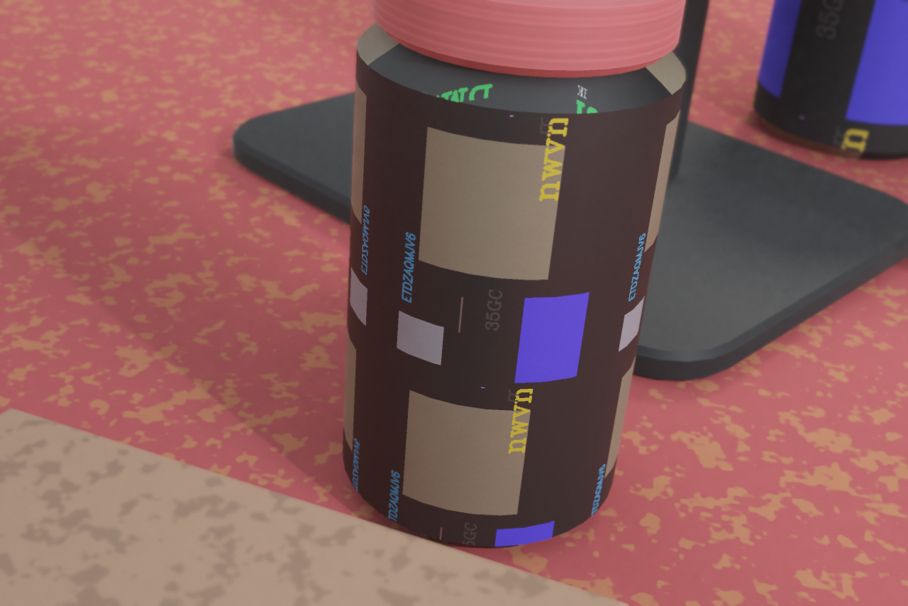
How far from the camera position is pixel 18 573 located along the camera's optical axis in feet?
0.423

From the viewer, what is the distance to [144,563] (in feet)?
0.432

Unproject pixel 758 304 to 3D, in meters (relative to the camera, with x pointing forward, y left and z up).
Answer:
(0.351, -0.092, -0.001)

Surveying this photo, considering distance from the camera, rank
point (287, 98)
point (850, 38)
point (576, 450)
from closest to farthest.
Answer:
point (576, 450)
point (850, 38)
point (287, 98)

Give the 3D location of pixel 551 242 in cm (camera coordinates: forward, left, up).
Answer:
(21.8, -1.8, 1.1)

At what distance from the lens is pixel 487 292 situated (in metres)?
0.223

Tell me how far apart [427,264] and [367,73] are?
0.038 metres

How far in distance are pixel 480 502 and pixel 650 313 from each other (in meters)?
0.114

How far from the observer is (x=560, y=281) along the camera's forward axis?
8.77 inches

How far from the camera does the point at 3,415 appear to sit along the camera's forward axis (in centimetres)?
15.4

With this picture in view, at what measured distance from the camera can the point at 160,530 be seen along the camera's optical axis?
0.137m

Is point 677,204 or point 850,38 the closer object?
point 677,204

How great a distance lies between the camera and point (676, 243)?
38.4 centimetres

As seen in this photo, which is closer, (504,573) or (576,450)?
(504,573)

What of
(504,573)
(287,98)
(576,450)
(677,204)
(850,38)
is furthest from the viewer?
(287,98)

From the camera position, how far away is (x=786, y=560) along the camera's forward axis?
0.266 metres

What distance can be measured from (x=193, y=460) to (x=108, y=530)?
5.83 inches

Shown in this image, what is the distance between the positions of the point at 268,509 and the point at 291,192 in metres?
0.284

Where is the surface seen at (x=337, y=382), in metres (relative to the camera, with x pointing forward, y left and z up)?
(0.315, 0.032, -0.022)

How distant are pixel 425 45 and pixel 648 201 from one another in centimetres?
5.4

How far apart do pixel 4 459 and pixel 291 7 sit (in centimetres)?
51.0

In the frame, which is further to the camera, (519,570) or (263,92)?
(263,92)

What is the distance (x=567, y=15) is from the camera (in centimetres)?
19.9
